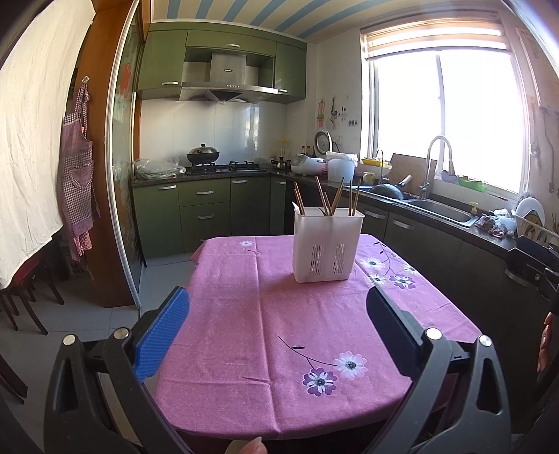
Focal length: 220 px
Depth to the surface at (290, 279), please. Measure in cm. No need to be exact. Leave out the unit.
49
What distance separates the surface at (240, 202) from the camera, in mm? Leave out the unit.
1981
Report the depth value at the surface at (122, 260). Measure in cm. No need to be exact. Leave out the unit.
108
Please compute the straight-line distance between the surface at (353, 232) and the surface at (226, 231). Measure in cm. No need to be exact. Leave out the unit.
171
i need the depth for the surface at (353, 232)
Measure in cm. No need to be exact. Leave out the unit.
44
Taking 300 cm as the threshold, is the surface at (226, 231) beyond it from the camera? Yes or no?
No
